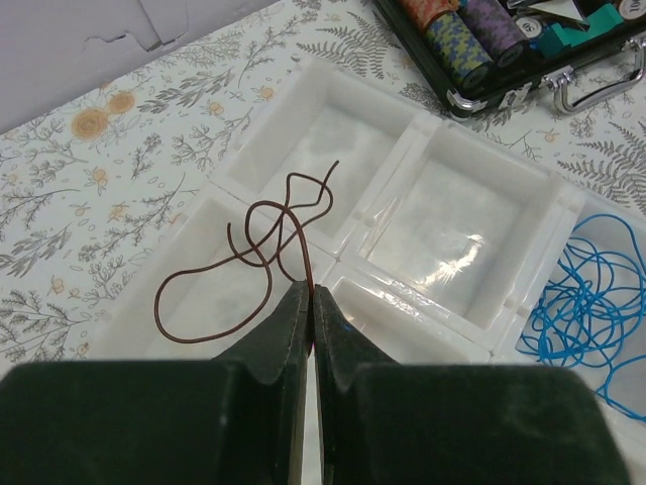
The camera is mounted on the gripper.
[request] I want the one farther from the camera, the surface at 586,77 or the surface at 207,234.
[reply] The surface at 586,77.
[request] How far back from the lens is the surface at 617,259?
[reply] ~350 mm.
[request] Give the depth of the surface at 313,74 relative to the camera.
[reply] ~349 mm.
